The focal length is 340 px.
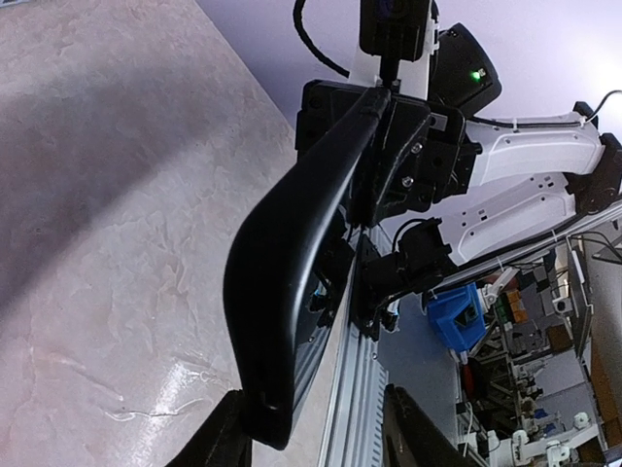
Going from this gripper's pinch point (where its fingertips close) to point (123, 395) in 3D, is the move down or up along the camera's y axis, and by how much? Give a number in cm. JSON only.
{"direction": "down", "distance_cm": 5.0}

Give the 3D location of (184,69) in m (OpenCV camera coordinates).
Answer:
(-0.153, -0.197, 0.360)

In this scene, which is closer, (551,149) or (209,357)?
(209,357)

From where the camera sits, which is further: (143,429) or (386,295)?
(386,295)

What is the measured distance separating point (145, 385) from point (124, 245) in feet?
0.33

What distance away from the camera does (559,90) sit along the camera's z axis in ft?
1.59

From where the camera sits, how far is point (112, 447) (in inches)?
5.97

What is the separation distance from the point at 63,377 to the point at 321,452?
25.3 centimetres

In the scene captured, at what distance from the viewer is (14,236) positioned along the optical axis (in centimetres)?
15.0

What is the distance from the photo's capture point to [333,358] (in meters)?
0.39

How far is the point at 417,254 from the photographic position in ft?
1.55

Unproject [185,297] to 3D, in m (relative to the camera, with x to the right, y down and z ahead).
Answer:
(-0.098, 0.049, 0.251)

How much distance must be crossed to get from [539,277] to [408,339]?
1.284 ft

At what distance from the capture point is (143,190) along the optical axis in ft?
0.83

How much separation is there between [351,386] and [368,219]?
320 mm

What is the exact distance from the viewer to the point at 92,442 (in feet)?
0.47

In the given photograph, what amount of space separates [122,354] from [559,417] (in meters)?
3.28

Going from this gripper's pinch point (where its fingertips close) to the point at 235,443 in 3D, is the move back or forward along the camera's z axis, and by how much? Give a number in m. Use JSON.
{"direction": "back", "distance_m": 0.019}

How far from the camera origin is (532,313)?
3.22 m

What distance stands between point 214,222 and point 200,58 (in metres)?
0.24

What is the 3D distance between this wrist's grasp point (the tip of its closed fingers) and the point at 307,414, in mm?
248

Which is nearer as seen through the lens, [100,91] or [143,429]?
[143,429]

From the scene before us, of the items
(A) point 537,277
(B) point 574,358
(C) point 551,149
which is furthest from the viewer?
(B) point 574,358

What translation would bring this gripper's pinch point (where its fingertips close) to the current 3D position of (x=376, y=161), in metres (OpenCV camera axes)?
(0.026, -0.082, 0.050)

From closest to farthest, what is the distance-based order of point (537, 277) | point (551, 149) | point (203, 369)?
point (203, 369), point (551, 149), point (537, 277)

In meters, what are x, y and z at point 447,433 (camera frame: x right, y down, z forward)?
(0.290, 0.427, 0.612)

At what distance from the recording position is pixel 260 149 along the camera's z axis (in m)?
0.44
